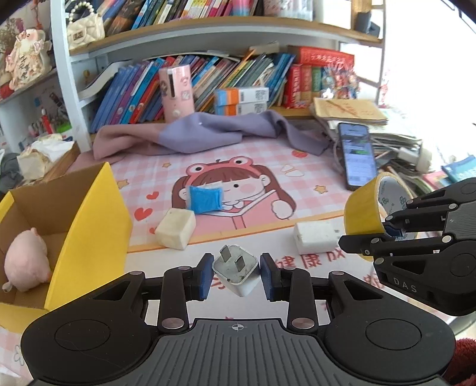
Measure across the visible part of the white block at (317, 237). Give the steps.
Real size ≈ 4.4 cm
Opposite edges: (316, 220), (319, 253)
Size in pixels = sqrt((319 - 316)^2 + (253 - 220)^2) = 33 px
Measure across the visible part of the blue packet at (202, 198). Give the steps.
Real size ≈ 5.9 cm
Opposite edges: (186, 201), (223, 196)
Size in pixels = sqrt((223 - 186)^2 + (201 - 196)^2) = 37 px
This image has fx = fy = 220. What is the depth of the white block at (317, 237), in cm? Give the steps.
Depth = focal length * real size / size in pixels = 220 * 4.4 / 33 = 29.3 cm
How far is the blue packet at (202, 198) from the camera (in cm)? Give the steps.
Depth = focal length * real size / size in pixels = 220 * 5.9 / 37 = 35.1 cm
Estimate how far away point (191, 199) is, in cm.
33.8
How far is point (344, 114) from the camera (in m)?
0.455
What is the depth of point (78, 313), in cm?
5.5
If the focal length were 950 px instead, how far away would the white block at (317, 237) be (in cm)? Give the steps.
Depth = focal length * real size / size in pixels = 950 * 4.4 / 33 = 126.7 cm
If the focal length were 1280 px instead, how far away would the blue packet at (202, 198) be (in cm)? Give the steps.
Depth = focal length * real size / size in pixels = 1280 * 5.9 / 37 = 204.1 cm
